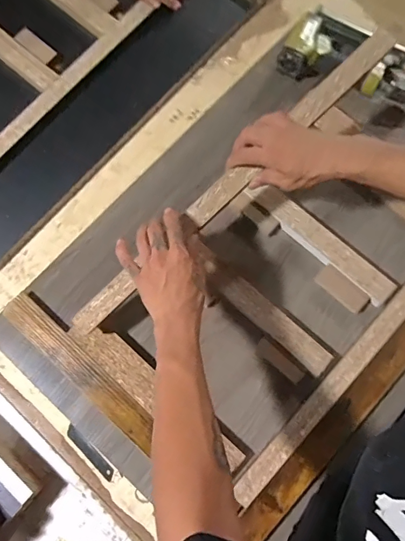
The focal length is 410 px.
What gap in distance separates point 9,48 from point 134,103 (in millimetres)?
224

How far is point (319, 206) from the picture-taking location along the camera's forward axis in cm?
69.1

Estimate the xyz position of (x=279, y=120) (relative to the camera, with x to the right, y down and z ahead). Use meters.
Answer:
(0.100, -0.191, 0.570)

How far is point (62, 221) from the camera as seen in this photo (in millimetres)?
689

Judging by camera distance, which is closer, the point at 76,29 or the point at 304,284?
the point at 304,284

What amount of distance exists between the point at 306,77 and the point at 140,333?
51.7cm

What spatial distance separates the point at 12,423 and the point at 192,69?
26.57 inches

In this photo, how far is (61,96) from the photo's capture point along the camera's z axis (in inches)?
28.26

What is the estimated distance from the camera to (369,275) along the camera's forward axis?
63.9 cm

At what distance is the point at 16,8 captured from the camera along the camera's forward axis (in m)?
0.755

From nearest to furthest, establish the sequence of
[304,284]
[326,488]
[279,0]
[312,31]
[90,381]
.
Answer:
[326,488], [90,381], [304,284], [312,31], [279,0]

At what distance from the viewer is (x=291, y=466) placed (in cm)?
55.3

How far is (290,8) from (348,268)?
1.675 ft

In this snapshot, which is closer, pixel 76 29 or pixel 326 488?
pixel 326 488

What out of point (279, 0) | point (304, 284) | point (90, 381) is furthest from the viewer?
point (279, 0)

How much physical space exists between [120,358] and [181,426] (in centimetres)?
23.7

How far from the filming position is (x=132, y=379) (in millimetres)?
583

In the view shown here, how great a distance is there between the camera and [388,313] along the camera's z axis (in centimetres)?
61.8

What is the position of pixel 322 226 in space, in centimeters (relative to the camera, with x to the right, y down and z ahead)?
(18.8, -6.3, 66.3)

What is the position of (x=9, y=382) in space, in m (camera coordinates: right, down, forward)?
(-0.299, 0.177, 0.612)

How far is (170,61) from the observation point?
0.809 m

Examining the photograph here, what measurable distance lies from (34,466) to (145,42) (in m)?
0.738

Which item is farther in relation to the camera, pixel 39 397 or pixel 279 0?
pixel 279 0
